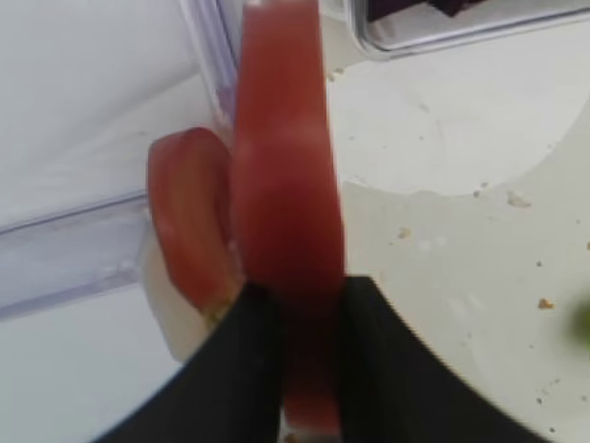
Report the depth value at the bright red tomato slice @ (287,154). 3.8 in
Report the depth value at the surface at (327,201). 3.9 in
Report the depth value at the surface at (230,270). 7.3 in
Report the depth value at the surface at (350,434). 4.0 in
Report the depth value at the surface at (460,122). 8.9 in
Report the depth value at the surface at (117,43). 8.1 in
